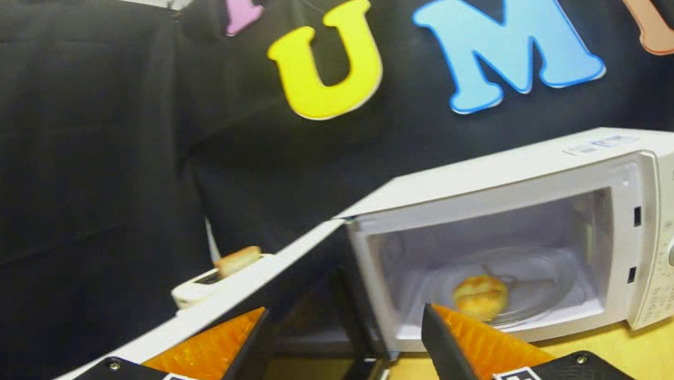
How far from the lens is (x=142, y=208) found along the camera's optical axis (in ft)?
2.58

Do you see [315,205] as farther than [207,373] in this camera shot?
Yes

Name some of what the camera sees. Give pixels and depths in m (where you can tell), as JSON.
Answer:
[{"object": "white microwave", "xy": [534, 237]}, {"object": "glass turntable", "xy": [534, 281]}, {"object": "white toaster", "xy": [213, 280], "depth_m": 0.478}, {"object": "food", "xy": [480, 298], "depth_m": 0.311}]

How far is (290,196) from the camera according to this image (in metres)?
0.79

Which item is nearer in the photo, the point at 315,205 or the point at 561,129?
the point at 561,129

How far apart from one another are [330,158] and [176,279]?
0.64 meters

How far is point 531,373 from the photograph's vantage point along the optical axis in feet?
0.21

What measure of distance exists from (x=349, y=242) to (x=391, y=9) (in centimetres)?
59.9

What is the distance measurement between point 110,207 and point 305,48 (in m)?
0.73

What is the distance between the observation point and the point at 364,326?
0.991ft

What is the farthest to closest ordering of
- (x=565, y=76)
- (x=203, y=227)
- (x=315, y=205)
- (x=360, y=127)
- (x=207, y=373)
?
(x=203, y=227), (x=315, y=205), (x=360, y=127), (x=565, y=76), (x=207, y=373)

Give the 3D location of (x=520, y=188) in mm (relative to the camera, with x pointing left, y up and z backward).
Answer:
(-148, 2, -214)

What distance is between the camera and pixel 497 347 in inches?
3.59

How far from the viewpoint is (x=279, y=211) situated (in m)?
0.81

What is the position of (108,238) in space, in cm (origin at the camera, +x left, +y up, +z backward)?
(64.4, -15.5, -67.0)

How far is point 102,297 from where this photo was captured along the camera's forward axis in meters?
0.60

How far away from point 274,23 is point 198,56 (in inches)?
13.95

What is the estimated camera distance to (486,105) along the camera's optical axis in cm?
51.0
